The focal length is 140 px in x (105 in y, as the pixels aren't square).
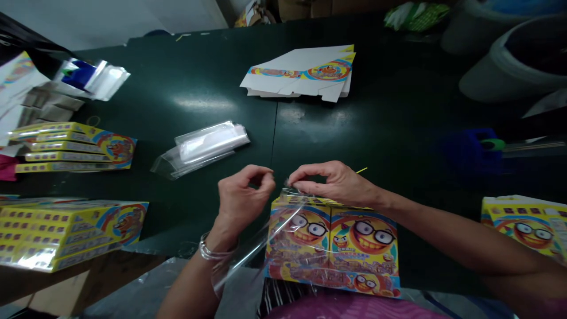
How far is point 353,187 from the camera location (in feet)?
0.54

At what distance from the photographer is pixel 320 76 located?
452mm

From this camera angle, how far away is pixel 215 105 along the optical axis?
51.8 cm

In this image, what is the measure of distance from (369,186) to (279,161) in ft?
0.95

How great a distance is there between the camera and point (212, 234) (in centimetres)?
18.8

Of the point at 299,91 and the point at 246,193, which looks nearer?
the point at 246,193

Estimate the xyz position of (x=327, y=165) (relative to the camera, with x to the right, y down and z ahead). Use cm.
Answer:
(5.8, 1.0, 17.6)

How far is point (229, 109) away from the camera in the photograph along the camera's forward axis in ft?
1.66

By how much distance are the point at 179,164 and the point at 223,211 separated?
38.8 cm

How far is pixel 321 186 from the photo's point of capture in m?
0.18

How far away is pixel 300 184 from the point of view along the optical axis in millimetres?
191

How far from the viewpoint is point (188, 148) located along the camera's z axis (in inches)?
17.92

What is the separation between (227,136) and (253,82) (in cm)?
26.7

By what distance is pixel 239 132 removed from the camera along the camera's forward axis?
1.445ft

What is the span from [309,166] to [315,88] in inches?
16.20

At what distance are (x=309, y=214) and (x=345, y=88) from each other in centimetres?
49.2

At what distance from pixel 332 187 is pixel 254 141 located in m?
0.35

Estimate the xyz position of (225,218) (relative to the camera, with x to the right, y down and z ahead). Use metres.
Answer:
(-0.072, 0.100, 0.178)

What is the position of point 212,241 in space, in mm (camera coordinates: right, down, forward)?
(-92, 144, 183)
